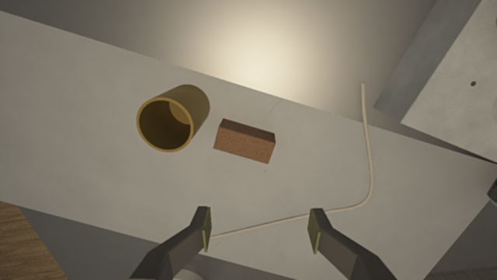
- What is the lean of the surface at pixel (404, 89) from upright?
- Around 0°.
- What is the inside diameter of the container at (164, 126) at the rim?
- Around 1.8 in.
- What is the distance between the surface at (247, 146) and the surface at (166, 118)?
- Around 3.7 in.
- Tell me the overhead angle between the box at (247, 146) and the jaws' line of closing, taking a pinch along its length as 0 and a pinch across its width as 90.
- Around 16°.
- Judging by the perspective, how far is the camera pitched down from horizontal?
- Around 68°.
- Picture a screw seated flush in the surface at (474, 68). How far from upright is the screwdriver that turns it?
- Around 0°.
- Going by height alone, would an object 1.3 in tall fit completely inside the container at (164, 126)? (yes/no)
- Yes.
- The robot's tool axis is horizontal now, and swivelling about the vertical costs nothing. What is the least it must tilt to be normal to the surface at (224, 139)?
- Around 90°.
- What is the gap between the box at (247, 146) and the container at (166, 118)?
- Around 0.7 in.
